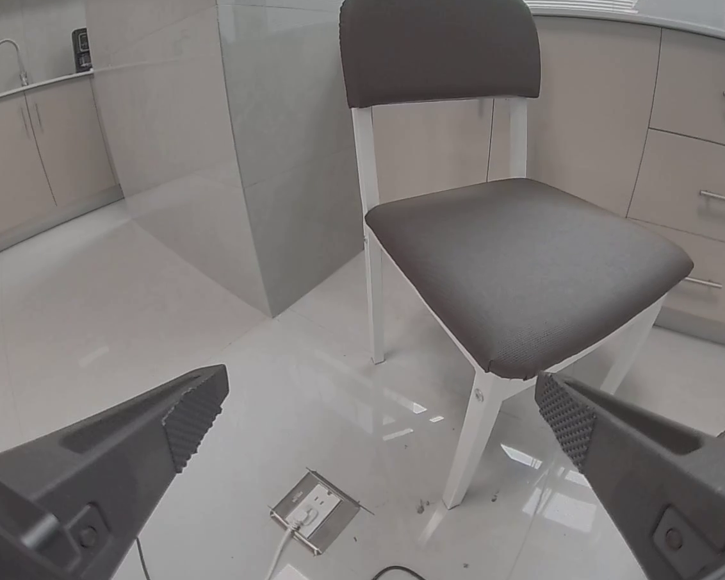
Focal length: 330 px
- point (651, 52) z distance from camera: 42.1 cm.
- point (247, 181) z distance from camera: 70.7 cm.
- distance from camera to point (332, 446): 67.0 cm.
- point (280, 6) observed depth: 55.1 cm.
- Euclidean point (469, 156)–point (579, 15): 45.0 cm.
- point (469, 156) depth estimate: 81.8 cm.
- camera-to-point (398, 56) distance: 40.5 cm.
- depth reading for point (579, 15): 45.8 cm.
